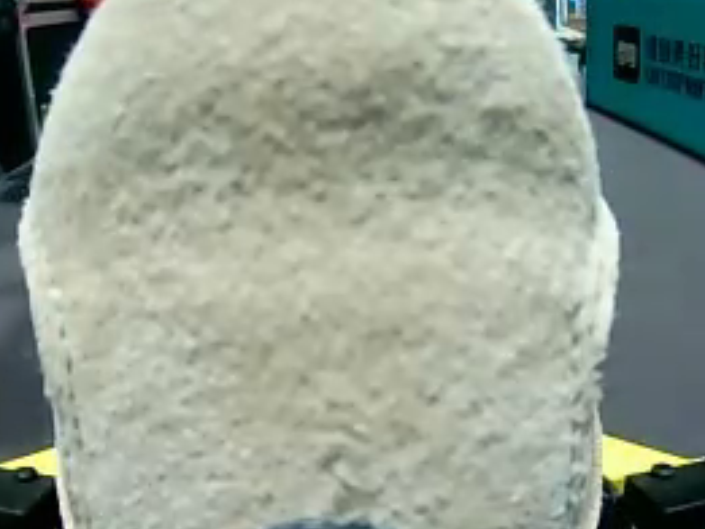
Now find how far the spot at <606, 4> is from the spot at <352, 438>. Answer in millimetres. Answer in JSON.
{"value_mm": 605}
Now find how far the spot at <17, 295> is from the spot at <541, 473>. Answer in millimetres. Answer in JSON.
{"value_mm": 275}
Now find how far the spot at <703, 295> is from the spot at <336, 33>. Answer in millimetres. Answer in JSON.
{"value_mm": 228}
